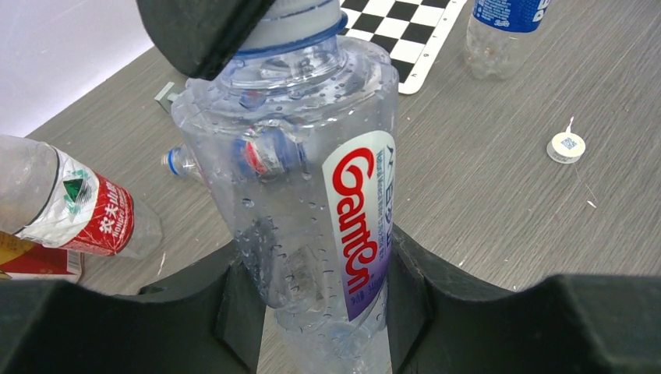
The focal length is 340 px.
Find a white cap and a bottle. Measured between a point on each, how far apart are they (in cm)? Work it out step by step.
White cap: pixel (565, 148), depth: about 32.4 cm
Bottle: pixel (67, 210), depth: about 26.1 cm
Difference across the image: about 43.8 cm
Depth difference = 32.4 - 26.1 = 6.3 cm
Straight-line distance = sqrt(difference across the image^2 + depth difference^2) = sqrt(43.8^2 + 6.3^2) = 44.3 cm
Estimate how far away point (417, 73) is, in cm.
41.5
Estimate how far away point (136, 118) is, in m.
0.458
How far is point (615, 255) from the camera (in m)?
0.283
